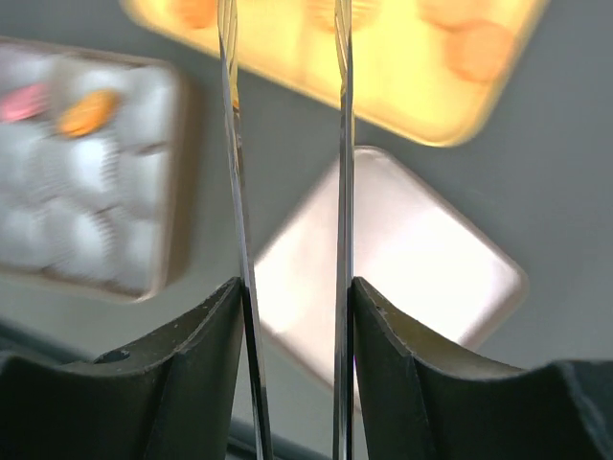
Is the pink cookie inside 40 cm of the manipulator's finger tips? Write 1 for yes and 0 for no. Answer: 1
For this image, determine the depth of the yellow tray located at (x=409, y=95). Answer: About 29.8 cm from the camera.
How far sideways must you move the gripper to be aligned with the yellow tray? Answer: Something like 8.6 cm right.
